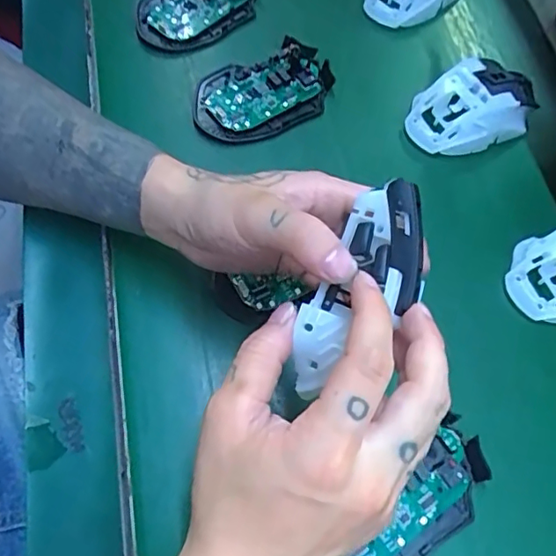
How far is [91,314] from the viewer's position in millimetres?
359

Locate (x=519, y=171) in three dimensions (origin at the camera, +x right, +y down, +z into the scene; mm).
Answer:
(186, -82, 433)

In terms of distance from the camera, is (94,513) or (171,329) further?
(171,329)

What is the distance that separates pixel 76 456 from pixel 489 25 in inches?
19.41

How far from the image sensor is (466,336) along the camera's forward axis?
0.377 metres

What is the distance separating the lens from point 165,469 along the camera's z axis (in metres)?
0.320

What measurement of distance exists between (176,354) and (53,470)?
9.3 cm

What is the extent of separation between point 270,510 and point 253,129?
0.954 feet

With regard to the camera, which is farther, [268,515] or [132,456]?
[132,456]

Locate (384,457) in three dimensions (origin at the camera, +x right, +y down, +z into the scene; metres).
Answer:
(0.042, 0.071, 0.222)

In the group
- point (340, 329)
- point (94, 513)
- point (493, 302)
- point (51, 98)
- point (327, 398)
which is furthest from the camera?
point (493, 302)

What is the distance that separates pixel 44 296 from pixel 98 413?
0.084 metres

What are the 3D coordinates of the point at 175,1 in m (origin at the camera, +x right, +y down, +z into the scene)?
(-0.086, -0.232, 0.471)

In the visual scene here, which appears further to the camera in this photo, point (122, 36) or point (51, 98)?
point (122, 36)

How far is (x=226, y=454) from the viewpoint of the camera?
0.228 m

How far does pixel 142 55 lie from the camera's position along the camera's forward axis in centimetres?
46.4

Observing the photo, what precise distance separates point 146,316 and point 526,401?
0.248 meters

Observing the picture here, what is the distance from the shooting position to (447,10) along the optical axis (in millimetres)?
503

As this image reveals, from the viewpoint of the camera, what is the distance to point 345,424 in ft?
0.690

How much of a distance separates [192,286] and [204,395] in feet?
0.243

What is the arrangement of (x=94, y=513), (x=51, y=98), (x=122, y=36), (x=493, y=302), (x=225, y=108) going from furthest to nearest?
(x=122, y=36) → (x=225, y=108) → (x=493, y=302) → (x=51, y=98) → (x=94, y=513)

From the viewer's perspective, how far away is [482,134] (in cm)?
43.1

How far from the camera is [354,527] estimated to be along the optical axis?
22.1cm
